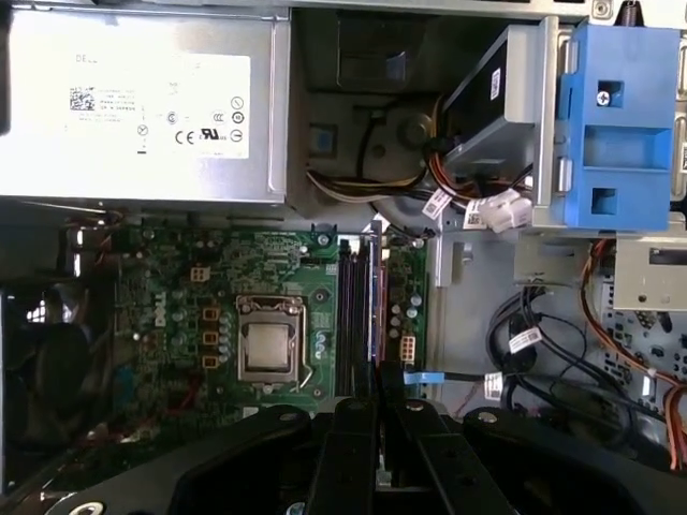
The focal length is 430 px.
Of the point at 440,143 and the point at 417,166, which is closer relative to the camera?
the point at 440,143

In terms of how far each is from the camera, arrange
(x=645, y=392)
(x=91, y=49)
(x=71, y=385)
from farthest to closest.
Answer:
(x=645, y=392) → (x=71, y=385) → (x=91, y=49)

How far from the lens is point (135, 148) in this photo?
176 millimetres

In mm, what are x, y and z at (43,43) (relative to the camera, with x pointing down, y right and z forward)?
(-90, -124, 173)

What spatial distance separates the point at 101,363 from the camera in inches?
10.41

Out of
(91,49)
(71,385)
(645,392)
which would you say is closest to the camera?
(91,49)

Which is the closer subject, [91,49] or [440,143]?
[91,49]

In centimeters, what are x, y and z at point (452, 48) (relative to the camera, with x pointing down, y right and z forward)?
(-11.0, 5.6, 21.6)

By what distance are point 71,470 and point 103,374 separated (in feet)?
0.225

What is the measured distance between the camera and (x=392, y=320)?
1.034 feet

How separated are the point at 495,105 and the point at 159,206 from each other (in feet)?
0.547

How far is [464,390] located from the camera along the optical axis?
0.345 m

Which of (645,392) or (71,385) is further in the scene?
(645,392)

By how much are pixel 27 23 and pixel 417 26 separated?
160 mm

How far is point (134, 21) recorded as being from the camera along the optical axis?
173 mm

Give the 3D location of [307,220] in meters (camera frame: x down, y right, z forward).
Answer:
(-0.032, -0.028, 0.330)

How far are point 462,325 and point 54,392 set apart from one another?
279mm

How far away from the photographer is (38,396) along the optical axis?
8.10 inches

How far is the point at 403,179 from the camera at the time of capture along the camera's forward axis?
1.084 feet

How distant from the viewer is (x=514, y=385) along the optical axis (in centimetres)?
30.5

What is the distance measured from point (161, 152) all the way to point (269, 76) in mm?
55

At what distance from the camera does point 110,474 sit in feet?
0.886

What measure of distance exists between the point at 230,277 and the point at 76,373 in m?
0.119
